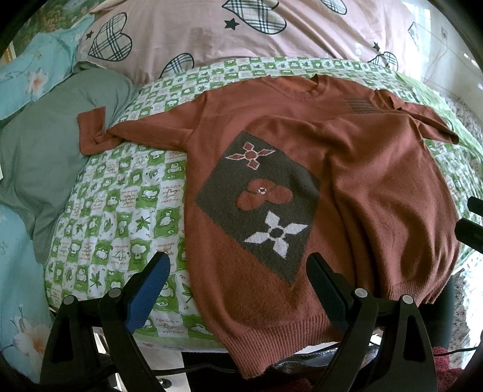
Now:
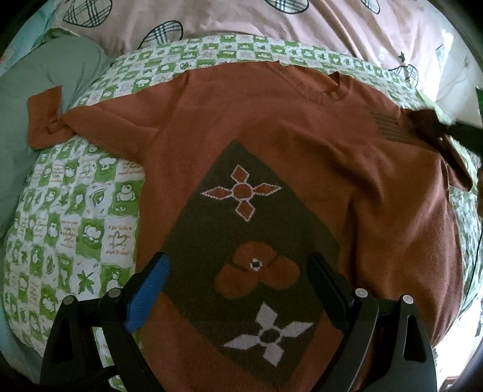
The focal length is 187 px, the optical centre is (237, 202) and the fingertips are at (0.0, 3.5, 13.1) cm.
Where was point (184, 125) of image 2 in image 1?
[209, 125]
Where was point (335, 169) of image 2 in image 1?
[313, 137]
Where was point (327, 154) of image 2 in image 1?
[306, 130]
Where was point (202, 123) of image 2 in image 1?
[220, 123]
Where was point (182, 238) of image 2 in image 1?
[215, 182]
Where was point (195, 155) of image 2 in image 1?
[219, 140]
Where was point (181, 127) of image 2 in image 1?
[207, 127]
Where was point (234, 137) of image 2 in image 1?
[242, 129]
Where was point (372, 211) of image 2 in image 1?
[344, 158]
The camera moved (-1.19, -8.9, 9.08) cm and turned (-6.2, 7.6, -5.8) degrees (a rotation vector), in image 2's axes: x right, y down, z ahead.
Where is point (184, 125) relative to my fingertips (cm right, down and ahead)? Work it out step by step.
Same point in image 1: (209, 125)
Lens distortion: too large to triangulate
Depth by eye ~ 19.8 cm
Right of the camera ~ -6.2 cm
Down from the camera ~ -9.0 cm
From the fingertips = (right, down, depth) - fingertips = (-6.2, -9.0, 19.8) - (0.0, 3.5, 13.1) = (-6.2, -12.5, 6.7) cm
Between the fingers? no
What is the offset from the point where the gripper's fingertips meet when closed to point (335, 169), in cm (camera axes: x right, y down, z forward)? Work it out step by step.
Same point in image 1: (313, 137)
Lens distortion: too large to triangulate
Depth by eye ~ 18.6 cm
Right of the camera ~ 11.0 cm
Down from the camera ~ -3.8 cm
From the fingertips = (right, down, depth) - fingertips = (11.0, -3.8, 18.6) - (0.0, 3.5, 13.1) = (11.0, -7.3, 5.5) cm
Between the fingers? no
